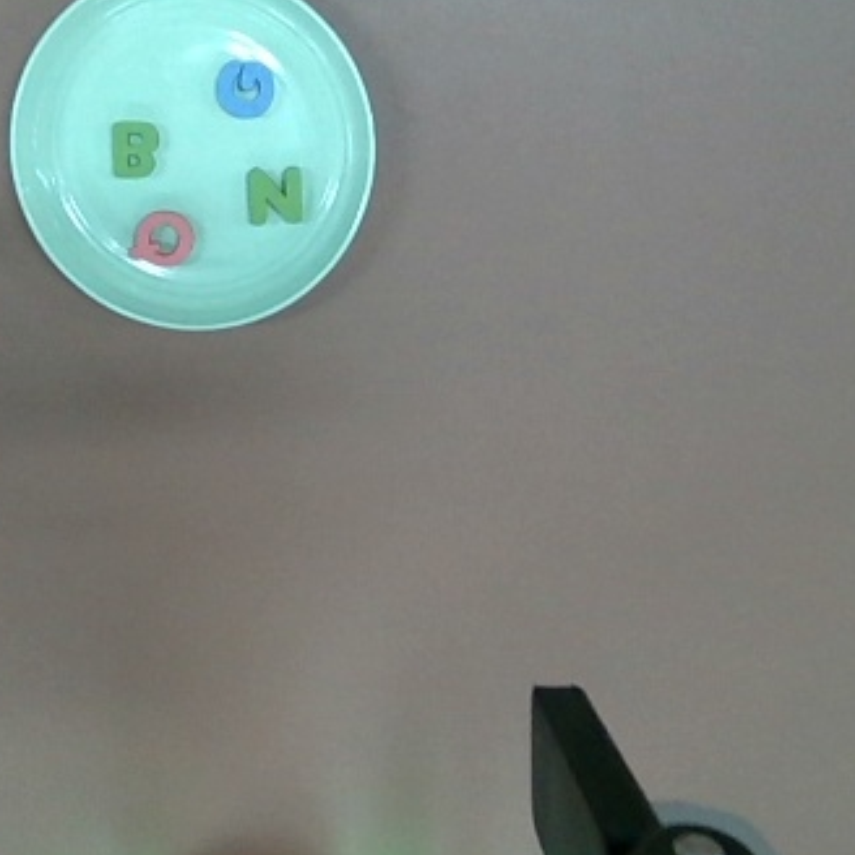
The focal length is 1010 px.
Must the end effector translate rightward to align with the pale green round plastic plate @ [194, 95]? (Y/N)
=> N
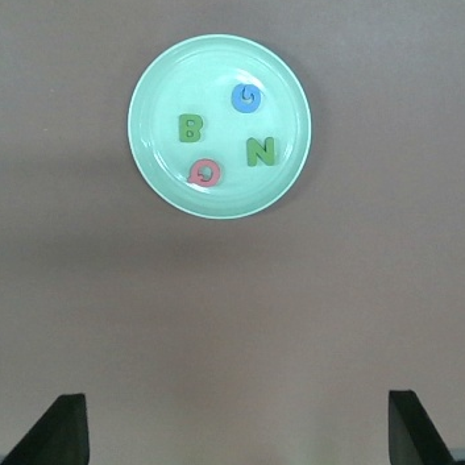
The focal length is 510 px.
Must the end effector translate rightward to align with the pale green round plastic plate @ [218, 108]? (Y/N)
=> N
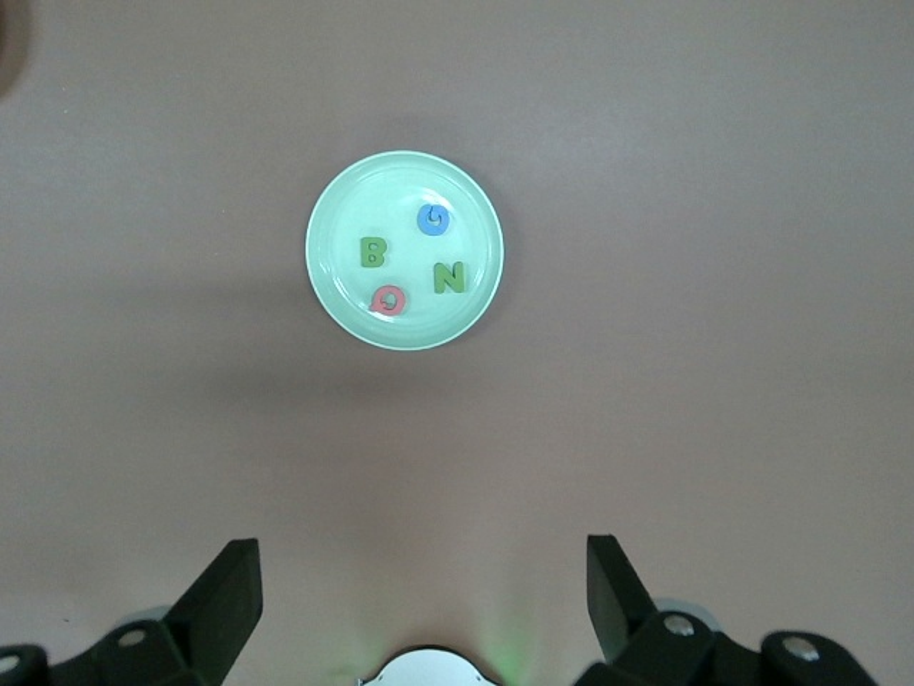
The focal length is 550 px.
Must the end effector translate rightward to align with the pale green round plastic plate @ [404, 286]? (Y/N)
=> N
